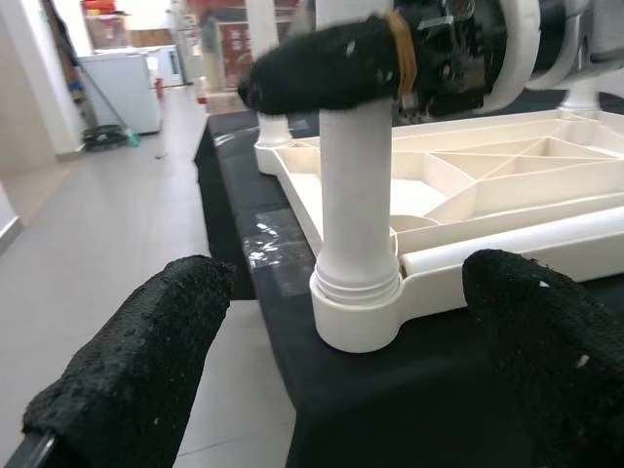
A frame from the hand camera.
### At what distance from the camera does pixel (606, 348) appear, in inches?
about 2.4 inches

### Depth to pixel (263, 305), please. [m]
about 0.284 metres

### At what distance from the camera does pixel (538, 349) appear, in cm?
about 7.2 centimetres

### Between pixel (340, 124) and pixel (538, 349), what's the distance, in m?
about 0.141 metres

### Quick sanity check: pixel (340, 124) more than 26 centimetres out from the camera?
no

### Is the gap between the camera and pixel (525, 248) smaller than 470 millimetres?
yes

